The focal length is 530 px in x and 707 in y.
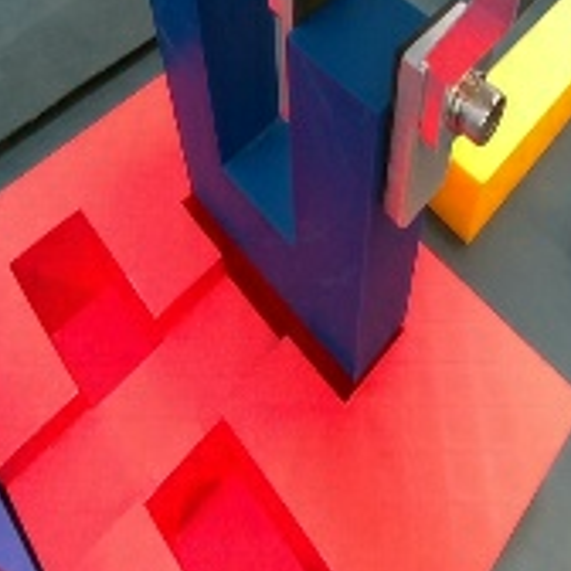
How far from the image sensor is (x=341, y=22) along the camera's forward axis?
5.43 inches

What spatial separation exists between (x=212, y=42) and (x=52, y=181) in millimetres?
116

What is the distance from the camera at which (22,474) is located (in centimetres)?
20.4

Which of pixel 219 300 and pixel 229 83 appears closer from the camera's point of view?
pixel 229 83

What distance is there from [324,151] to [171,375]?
0.345ft

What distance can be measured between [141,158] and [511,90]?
0.663ft

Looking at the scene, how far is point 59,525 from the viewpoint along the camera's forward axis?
0.195m

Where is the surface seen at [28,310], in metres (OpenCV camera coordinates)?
(-0.104, 0.007, 0.225)

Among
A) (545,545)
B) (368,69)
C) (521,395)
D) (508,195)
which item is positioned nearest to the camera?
(368,69)

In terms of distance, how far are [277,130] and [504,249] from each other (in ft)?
0.478

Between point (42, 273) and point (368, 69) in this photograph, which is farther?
point (42, 273)

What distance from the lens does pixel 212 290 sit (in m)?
0.234

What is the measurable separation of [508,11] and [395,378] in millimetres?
122

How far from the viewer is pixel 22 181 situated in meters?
0.256

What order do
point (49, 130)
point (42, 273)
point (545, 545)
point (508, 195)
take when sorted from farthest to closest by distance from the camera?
1. point (49, 130)
2. point (508, 195)
3. point (42, 273)
4. point (545, 545)

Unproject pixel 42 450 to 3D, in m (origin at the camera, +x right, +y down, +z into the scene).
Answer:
(-0.090, 0.046, 0.207)

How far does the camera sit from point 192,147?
22.4 centimetres

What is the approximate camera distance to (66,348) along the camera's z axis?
0.266 metres

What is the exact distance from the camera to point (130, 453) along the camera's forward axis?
0.671ft

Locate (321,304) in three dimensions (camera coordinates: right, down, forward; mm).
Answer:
(13, 5, 196)

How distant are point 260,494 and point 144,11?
0.276 m

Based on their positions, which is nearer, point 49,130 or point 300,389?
point 300,389

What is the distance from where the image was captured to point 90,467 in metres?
0.203
